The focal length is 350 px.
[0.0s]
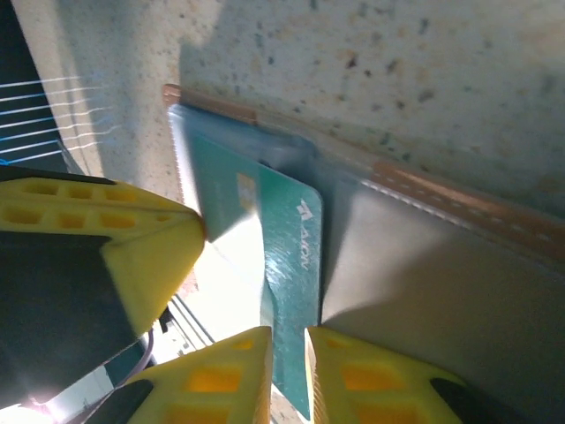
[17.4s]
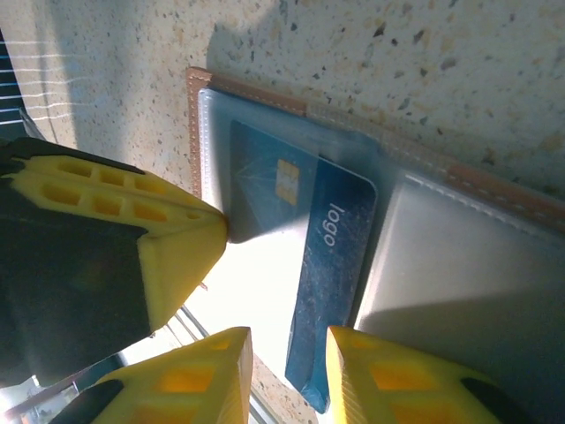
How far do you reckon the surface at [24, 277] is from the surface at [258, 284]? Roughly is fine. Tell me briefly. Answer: I get 75 millimeters.
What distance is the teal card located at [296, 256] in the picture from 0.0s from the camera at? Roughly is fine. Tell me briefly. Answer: Somewhere near 89 millimeters.
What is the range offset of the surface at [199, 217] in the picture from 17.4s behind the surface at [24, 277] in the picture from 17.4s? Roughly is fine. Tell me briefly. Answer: Around 32 millimeters, I think.
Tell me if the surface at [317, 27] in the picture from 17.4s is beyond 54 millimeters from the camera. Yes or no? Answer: yes
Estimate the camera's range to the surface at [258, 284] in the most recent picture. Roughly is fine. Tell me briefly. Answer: The depth is 135 millimeters.
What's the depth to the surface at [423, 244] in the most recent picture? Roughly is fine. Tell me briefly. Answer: Approximately 75 millimeters.
